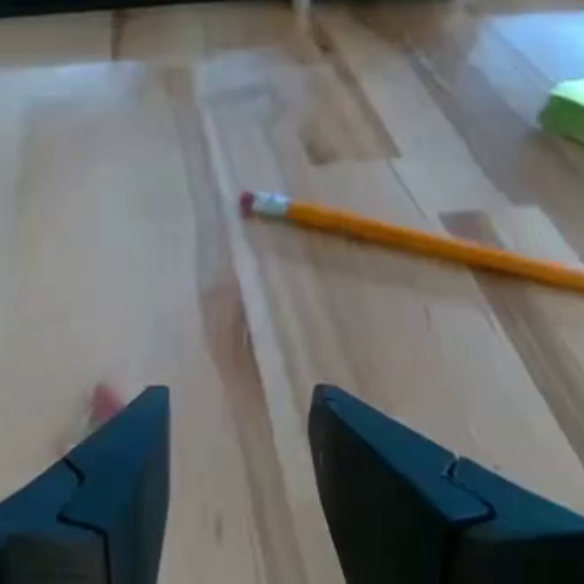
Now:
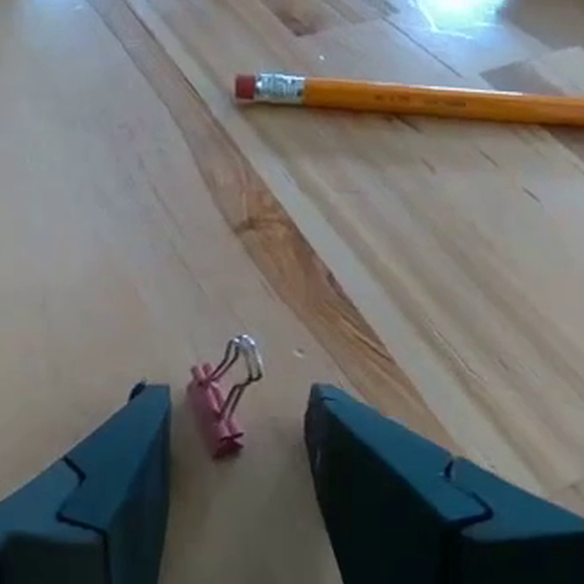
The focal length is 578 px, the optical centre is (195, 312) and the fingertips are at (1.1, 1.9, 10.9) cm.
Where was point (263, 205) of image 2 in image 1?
[228, 285]
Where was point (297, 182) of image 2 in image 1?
[259, 274]
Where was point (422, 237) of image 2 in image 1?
[329, 328]
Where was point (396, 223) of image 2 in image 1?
[315, 315]
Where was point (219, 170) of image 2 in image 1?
[210, 256]
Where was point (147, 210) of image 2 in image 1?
[152, 274]
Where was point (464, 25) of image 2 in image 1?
[450, 175]
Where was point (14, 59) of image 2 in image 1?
[112, 153]
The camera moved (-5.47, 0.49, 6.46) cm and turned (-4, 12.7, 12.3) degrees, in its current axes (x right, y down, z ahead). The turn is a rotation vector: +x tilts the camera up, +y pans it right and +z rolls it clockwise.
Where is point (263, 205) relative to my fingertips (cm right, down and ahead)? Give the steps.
Same point in image 1: (228, 285)
Lens distortion: small
Corrected for the turn = (228, 285) rotated by (4, -12.7, -12.3) degrees = (89, 251)
Disparity in x = 89 - 263 = -174 px
Pixels from centre = 89 - 195 = -106 px
Depth = (focal length * move right - pixels from centre * move ahead) / disparity = (578 * (-5.47) - (-106) * 6.46) / (-174) = (-3161.66 - (-684.76)) / (-174) = -2476.9 / (-174) = 14.2 cm
Right of the camera = (x - centre x) * depth / focal length = (263 - 195) * 14.2 / 578 = 1.7 cm
Down from the camera = (y - centre y) * depth / focal length = (205 - 312) * 14.2 / 578 = -2.6 cm
Offset = (right, down, depth) - fingertips = (1.7, -2.6, 14.2) - (1.1, 1.9, 10.9) = (0.6, -4.5, 3.3) cm
Between the fingers? no
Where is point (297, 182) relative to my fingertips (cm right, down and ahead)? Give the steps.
Same point in image 1: (259, 274)
Lens distortion: small
Corrected for the turn = (259, 274) rotated by (4, -12.7, -12.3) degrees = (117, 234)
Disparity in x = 117 - 297 = -180 px
Pixels from centre = 117 - 195 = -78 px
Depth = (focal length * move right - pixels from centre * move ahead) / disparity = (578 * (-5.47) - (-78) * 6.46) / (-180) = (-3161.66 - (-503.88)) / (-180) = -2657.78 / (-180) = 14.8 cm
Right of the camera = (x - centre x) * depth / focal length = (297 - 195) * 14.8 / 578 = 2.6 cm
Down from the camera = (y - centre y) * depth / focal length = (182 - 312) * 14.8 / 578 = -3.3 cm
Offset = (right, down, depth) - fingertips = (2.6, -3.3, 14.8) - (1.1, 1.9, 10.9) = (1.5, -5.2, 3.9) cm
Between the fingers? no
